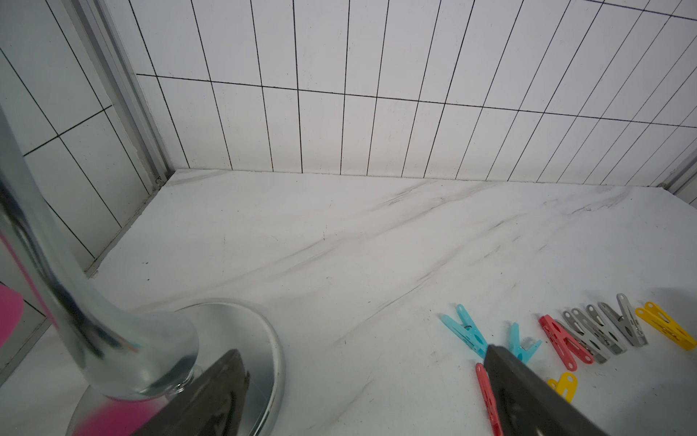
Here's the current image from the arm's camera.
Operator: How far sideways must you move the gripper to be aligned with the red clothespin at (565, 344)?
Robot: right by 22.5 cm
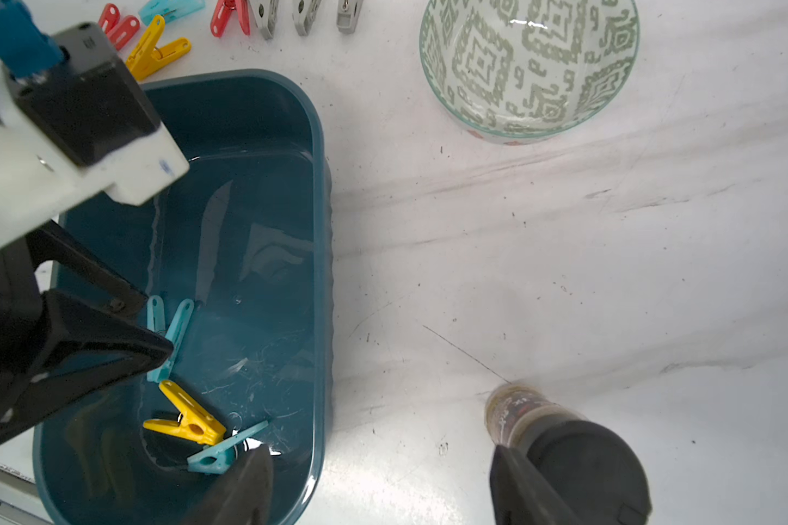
Operator: How far sideways must you move the gripper to be aligned with the yellow clothespin at (196, 426)?
Robot: left by 12.7 cm
